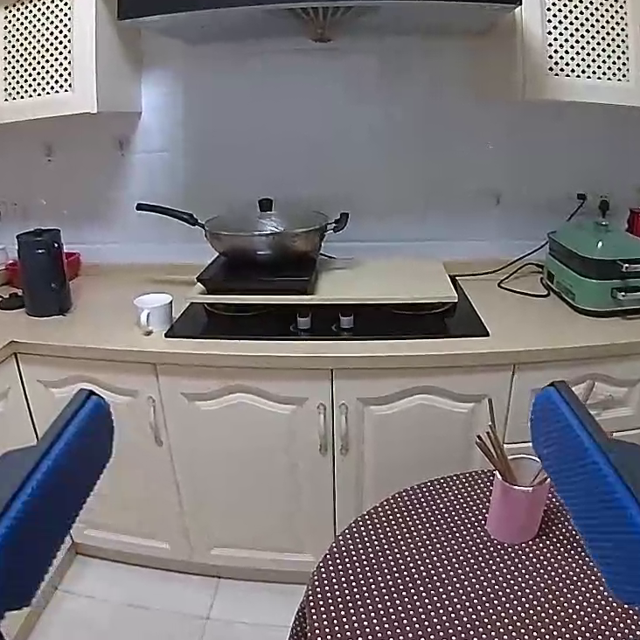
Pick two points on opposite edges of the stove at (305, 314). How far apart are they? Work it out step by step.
Real size ≈ 75.7 cm
Edges: (174, 321), (474, 307)
Apparent size = √((474 - 174)² + (321 - 307)²) = 300 px
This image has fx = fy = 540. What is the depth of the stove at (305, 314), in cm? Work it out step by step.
Depth = focal length · real size / apparent size = 540 · 75.7 / 300 = 136.3 cm
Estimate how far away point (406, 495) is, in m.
0.780
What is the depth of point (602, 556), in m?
0.071
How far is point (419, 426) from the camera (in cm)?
115.9
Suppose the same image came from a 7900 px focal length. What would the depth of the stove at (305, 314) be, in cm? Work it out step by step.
Depth = focal length · real size / apparent size = 7900 · 75.7 / 300 = 1993.4 cm
